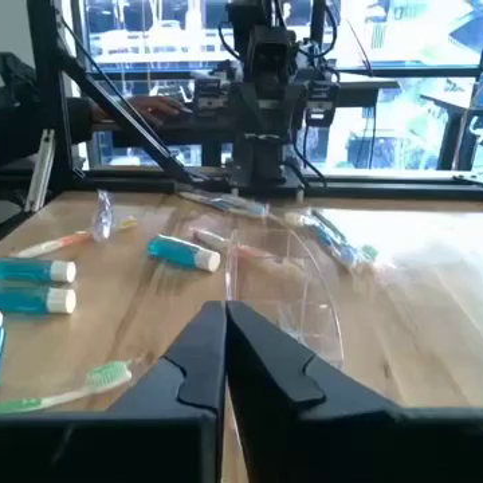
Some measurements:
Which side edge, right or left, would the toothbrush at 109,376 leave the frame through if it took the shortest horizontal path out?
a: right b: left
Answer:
b
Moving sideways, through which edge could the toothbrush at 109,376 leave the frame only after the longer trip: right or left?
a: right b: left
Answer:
a
